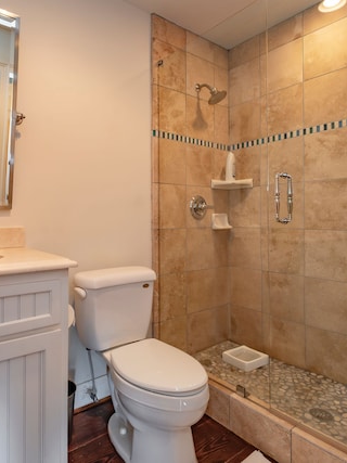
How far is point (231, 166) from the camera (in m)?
2.174
